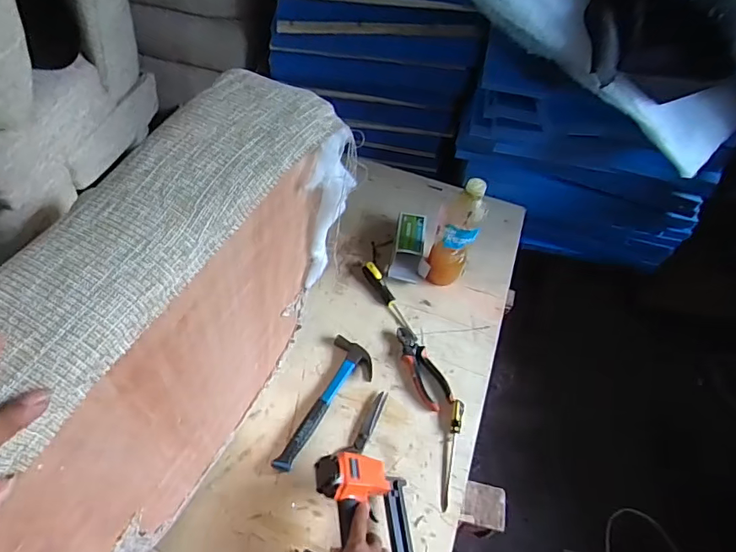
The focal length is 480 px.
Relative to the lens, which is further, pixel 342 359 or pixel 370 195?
pixel 370 195

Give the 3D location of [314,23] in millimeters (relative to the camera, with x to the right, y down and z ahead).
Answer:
(-124, -578, 1100)

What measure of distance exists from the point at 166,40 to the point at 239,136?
908 mm

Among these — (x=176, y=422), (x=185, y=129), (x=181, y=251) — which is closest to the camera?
(x=181, y=251)

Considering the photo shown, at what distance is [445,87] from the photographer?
122.2cm

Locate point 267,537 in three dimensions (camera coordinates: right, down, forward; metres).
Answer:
(-0.158, 0.410, 0.751)

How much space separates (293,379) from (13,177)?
0.630 meters

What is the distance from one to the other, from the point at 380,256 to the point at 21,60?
755mm

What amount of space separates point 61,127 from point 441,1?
83.2cm

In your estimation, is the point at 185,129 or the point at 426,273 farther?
the point at 426,273

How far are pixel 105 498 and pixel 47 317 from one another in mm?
243

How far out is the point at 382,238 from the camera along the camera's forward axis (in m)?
1.111

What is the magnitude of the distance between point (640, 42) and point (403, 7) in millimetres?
511

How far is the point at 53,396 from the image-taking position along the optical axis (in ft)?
1.040

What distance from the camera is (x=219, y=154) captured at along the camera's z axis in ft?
1.428

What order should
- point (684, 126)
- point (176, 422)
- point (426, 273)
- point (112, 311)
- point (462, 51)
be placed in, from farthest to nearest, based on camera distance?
point (462, 51) → point (426, 273) → point (684, 126) → point (176, 422) → point (112, 311)

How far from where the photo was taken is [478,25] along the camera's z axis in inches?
43.43

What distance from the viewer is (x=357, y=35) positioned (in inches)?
43.82

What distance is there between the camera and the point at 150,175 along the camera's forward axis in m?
0.408

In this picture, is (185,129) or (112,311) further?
(185,129)

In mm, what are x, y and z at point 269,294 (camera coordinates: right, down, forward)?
(-132, 24, 639)

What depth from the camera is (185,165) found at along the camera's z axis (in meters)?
0.421

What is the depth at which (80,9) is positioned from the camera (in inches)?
35.97
